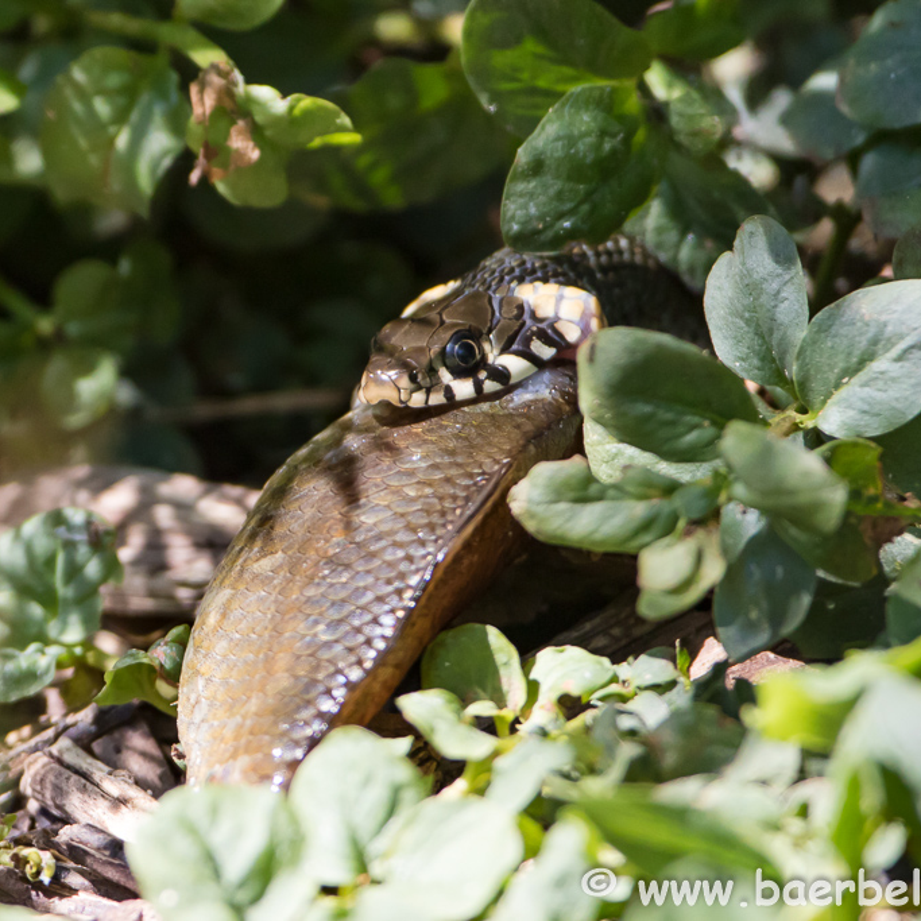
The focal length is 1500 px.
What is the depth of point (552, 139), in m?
0.161
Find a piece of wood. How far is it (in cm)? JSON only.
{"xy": [139, 519], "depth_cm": 20.4}
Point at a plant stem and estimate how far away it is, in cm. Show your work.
Position in the image: (159, 35)
Opposite edges: (84, 12), (228, 55)
Size in the image = √((228 − 84)² + (55 − 12)²) = 150 px
Real size ≈ 1.9 cm
Distance = focal length × real size ÷ size in the image = 1500 × 1.9 ÷ 150 = 19.0 cm
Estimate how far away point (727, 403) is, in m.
0.133
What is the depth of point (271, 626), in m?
0.153
